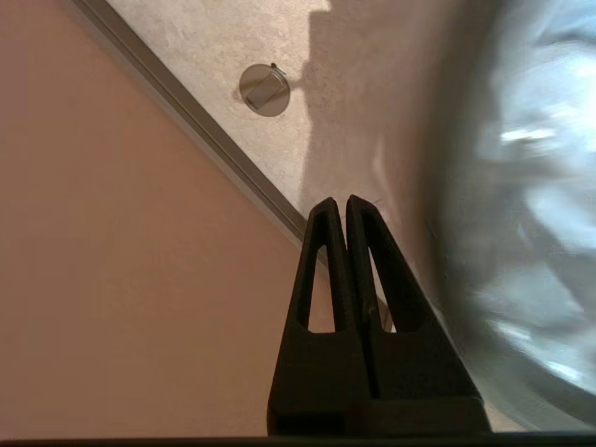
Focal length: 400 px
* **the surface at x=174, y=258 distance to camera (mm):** 398
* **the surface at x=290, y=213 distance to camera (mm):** 546
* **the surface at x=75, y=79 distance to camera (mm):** 391
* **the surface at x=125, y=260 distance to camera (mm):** 361
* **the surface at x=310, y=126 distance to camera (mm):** 466
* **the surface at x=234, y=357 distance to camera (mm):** 401
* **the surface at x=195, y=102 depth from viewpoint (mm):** 492
